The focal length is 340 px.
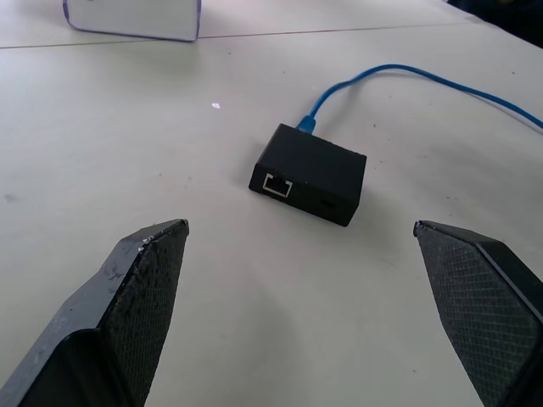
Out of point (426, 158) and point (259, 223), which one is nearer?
point (259, 223)

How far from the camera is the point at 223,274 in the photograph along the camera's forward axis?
0.13 metres

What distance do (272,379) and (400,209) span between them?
118 millimetres

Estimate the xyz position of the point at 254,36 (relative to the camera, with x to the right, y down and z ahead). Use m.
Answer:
(-0.015, -0.142, 0.278)

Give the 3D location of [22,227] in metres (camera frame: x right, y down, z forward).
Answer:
(-0.090, 0.008, 0.119)

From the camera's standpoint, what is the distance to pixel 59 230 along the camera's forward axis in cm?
12.2

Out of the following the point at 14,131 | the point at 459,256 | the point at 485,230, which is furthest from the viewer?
the point at 485,230

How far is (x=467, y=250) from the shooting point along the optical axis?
2.94 inches

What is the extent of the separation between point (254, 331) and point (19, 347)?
69mm

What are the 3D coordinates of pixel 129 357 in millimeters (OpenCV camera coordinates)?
(-27, 29, 63)

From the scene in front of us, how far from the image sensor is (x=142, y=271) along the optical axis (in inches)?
2.73

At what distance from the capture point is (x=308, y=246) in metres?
0.15

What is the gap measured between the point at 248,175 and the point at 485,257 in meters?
0.12

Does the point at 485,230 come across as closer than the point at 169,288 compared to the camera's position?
No

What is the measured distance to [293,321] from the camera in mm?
123

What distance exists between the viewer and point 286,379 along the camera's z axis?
0.351 feet

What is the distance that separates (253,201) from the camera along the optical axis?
16.2 cm

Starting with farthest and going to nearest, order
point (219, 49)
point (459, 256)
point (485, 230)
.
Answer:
point (219, 49) > point (485, 230) > point (459, 256)

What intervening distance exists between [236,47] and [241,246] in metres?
0.18

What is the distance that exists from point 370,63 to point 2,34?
0.899ft

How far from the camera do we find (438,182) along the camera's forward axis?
208mm

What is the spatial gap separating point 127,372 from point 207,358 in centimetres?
3.9
